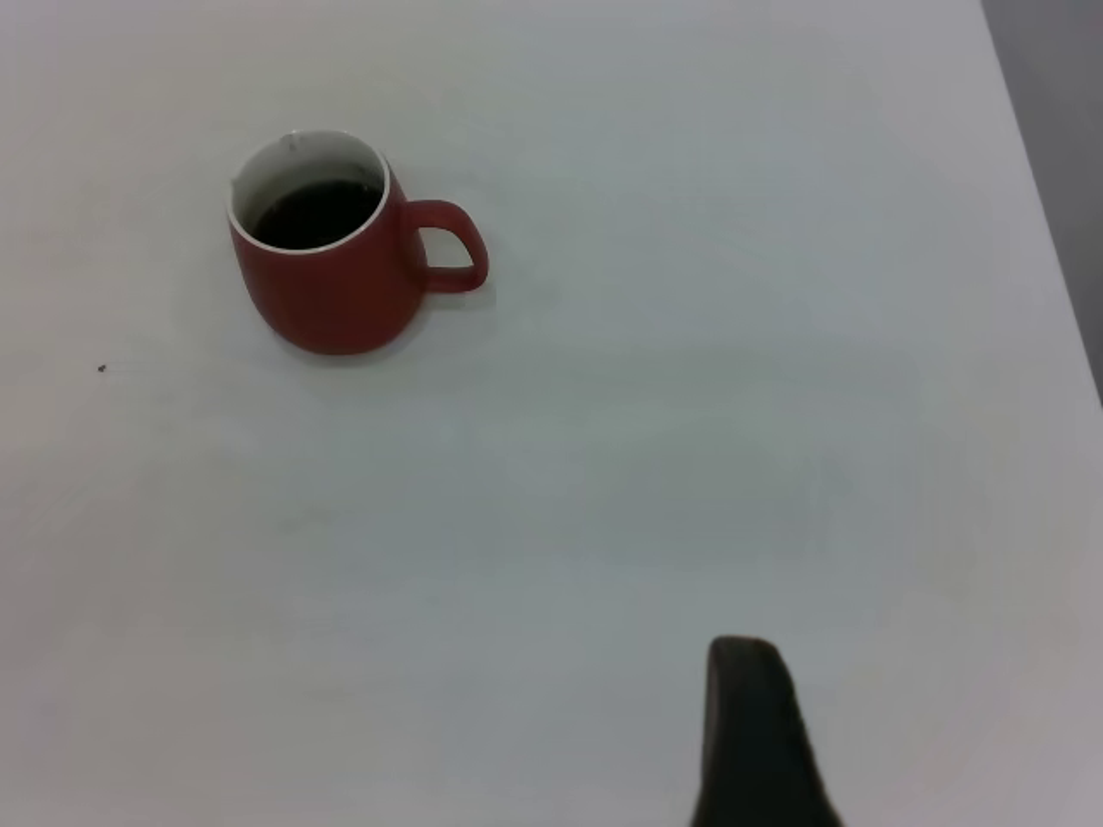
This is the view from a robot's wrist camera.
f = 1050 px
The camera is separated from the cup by 51.9 cm.
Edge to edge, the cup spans 9.6 cm.
